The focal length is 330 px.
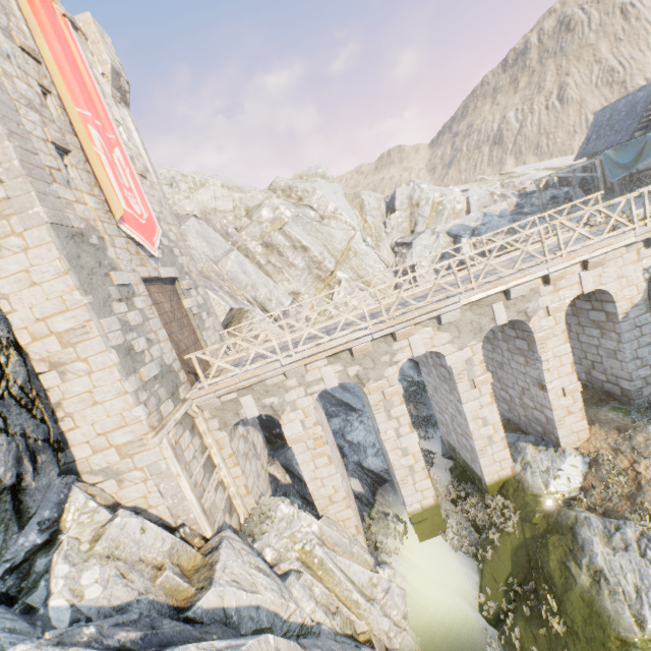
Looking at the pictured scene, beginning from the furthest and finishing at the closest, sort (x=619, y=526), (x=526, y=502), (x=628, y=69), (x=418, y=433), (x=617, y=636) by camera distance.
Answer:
(x=628, y=69) > (x=418, y=433) > (x=526, y=502) > (x=619, y=526) > (x=617, y=636)

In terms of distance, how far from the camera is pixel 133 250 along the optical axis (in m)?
10.4

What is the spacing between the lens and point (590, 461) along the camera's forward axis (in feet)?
36.9

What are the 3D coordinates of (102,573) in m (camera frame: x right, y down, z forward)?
(-4.23, 4.69, 6.16)

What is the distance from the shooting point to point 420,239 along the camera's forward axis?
2842 cm

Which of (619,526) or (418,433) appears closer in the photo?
(619,526)

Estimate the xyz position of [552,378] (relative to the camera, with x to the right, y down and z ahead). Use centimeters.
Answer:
(792, 186, 1134)

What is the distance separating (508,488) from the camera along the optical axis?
11602mm

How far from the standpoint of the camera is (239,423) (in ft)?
41.0

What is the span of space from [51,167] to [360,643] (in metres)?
14.5

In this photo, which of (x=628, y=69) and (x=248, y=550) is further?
(x=628, y=69)

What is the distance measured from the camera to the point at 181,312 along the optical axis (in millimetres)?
12883

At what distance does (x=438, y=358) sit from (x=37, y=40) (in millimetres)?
15422

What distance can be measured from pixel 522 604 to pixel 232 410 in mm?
9795

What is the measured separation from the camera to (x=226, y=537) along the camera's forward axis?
8031 mm

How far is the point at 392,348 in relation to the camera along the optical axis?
35.2ft

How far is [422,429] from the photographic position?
1812cm

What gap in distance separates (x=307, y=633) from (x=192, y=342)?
9742mm

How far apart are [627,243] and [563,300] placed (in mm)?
2530

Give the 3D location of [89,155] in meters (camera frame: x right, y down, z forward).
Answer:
(-6.86, -4.94, 9.45)

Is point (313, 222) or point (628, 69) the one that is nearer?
point (313, 222)

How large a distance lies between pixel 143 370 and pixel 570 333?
15814 mm

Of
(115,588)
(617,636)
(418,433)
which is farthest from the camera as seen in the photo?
(418,433)
